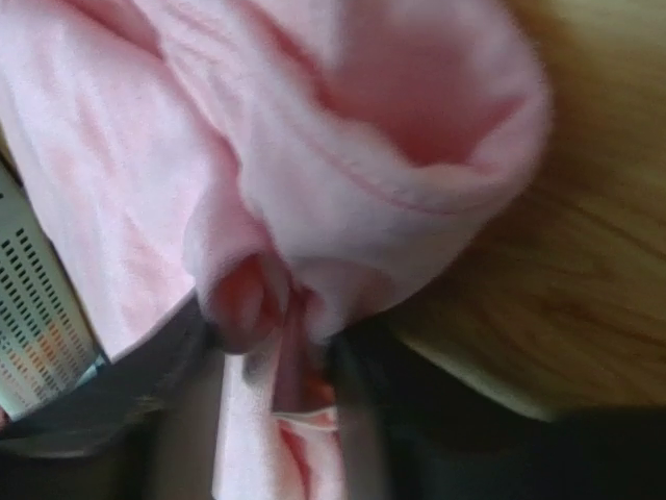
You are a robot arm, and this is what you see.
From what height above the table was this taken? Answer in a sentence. The camera is at 63 mm.
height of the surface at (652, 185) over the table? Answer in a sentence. Its height is 0 mm.
